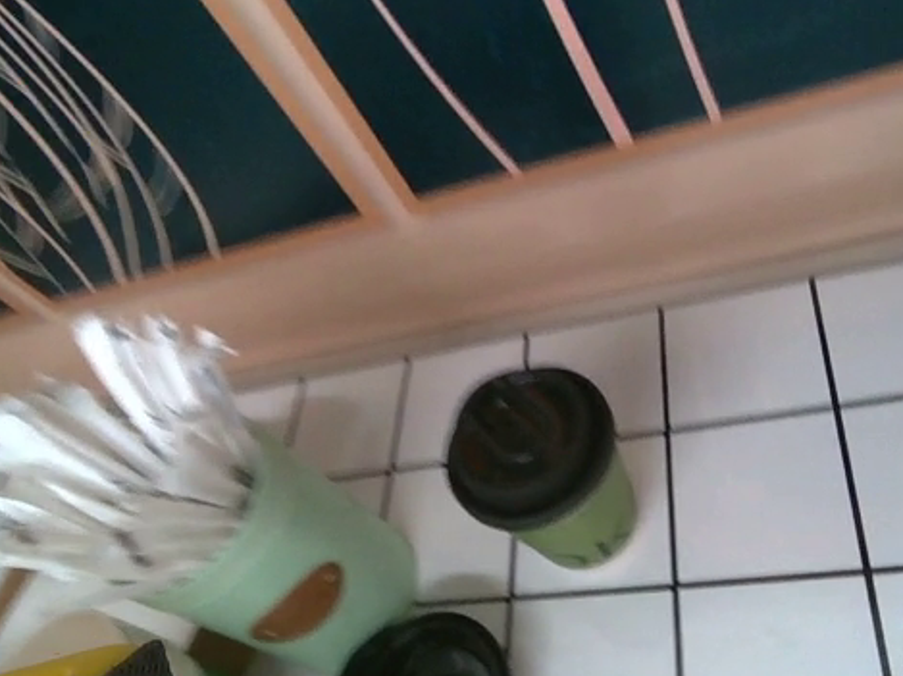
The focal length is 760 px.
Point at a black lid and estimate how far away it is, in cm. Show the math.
Pixel: (532, 445)
Endpoints: (449, 448), (613, 448)
Span in the image = 613 - 449 = 164 px
Real span ≈ 8.1 cm
Distance = focal length * real span / span in the image = 760 * 8.1 / 164 = 37.5 cm
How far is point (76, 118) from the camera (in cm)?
47.3
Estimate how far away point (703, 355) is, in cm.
49.7
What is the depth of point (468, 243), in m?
0.54
